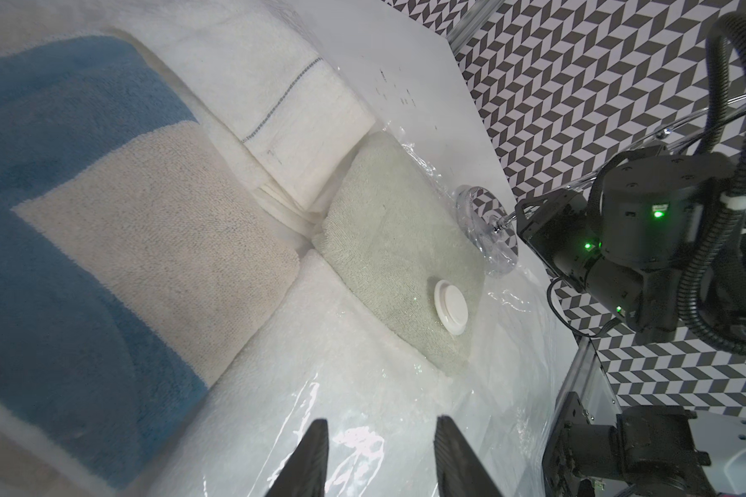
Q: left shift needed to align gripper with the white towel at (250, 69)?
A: Yes.
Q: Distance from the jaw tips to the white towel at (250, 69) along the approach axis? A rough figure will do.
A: 0.20 m.
